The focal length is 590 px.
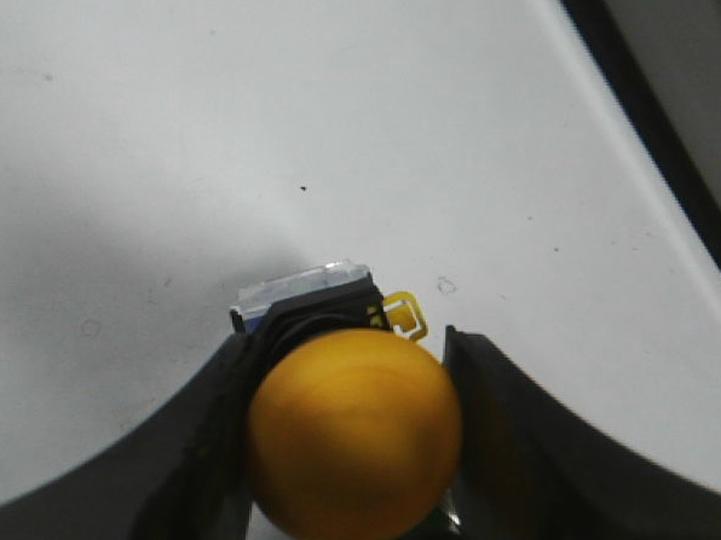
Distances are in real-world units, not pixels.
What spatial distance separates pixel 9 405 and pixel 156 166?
0.08 metres

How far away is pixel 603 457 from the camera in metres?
0.08

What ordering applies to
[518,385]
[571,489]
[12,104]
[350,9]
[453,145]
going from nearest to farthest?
[571,489]
[518,385]
[12,104]
[350,9]
[453,145]

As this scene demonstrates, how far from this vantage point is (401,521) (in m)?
0.10

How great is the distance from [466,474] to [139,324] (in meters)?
0.12

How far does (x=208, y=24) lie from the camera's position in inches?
7.22

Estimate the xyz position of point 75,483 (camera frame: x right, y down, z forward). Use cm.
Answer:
(-3.3, 2.5, 7.0)

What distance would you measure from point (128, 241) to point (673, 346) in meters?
0.25

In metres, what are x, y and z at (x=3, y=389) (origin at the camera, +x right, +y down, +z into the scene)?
(-0.102, 0.034, 0.171)

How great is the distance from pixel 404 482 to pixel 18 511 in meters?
0.06

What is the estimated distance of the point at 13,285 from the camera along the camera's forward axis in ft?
0.55

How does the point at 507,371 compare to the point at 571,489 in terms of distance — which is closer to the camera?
the point at 571,489

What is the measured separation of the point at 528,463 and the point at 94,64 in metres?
0.16

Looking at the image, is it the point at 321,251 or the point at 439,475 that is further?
the point at 321,251

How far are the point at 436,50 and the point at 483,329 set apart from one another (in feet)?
0.36

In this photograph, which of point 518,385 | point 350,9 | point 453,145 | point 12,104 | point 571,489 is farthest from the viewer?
point 453,145

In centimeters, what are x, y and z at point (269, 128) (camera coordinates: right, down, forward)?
(-3.1, -4.7, 19.6)

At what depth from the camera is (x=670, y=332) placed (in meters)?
0.29

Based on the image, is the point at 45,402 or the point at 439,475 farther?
the point at 45,402

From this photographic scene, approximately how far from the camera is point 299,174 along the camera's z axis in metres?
0.20

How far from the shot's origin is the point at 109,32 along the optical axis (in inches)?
6.75

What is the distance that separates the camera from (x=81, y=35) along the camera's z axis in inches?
6.63

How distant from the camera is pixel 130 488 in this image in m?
0.07
